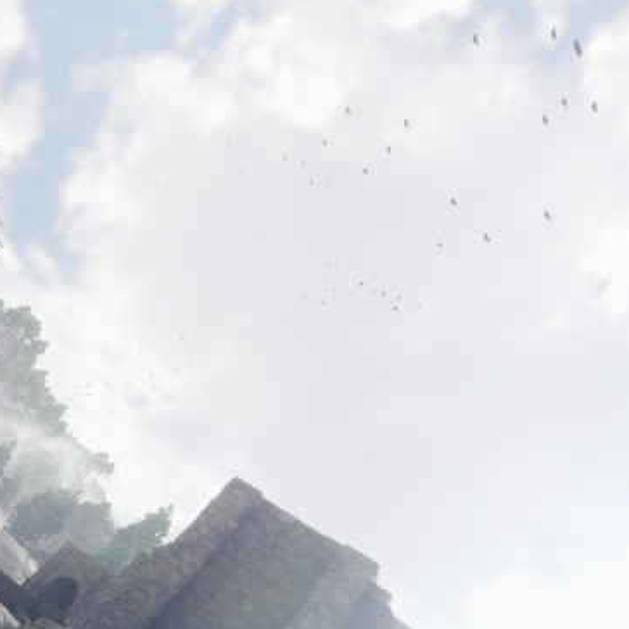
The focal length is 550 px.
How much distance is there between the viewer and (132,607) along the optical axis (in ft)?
52.9

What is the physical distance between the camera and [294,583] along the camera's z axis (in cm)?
1668

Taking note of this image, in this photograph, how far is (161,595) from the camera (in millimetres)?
16346

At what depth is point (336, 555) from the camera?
55.8ft

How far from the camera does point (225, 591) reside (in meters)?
16.6

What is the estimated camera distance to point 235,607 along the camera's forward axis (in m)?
16.2

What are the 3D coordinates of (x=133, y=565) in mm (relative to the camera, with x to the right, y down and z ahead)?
(-11054, 15820, 33995)

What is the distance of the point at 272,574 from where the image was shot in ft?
55.5

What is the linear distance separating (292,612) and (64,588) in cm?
2621

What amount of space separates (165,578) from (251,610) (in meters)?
2.89

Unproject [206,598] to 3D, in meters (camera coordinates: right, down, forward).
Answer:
(-3.22, 8.74, 16.43)

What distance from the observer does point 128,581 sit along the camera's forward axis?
33199 millimetres

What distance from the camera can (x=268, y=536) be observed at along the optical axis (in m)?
17.9

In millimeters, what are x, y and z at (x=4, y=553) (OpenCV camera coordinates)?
(-29447, 23300, 53401)

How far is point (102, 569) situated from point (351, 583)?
25.0 meters

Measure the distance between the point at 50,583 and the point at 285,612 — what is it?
2572 cm
